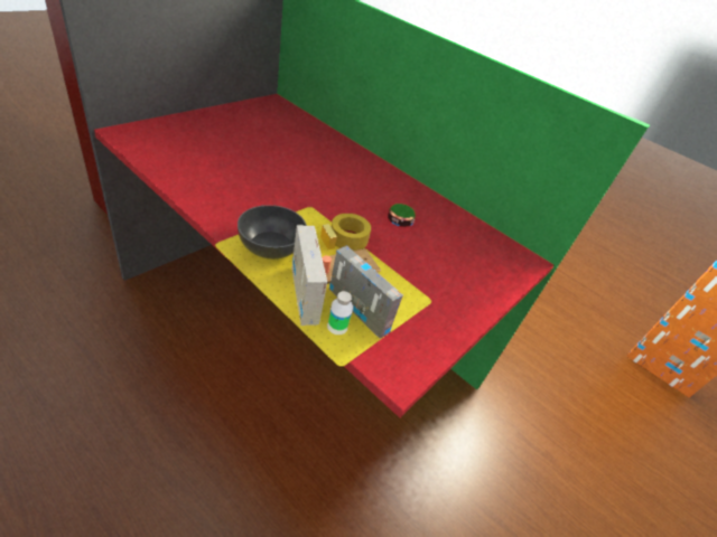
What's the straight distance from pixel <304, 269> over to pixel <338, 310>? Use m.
0.12
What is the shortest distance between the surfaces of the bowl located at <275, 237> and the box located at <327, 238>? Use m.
0.06
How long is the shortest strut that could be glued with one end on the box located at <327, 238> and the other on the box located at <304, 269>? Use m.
0.10
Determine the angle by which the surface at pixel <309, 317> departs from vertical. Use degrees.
0
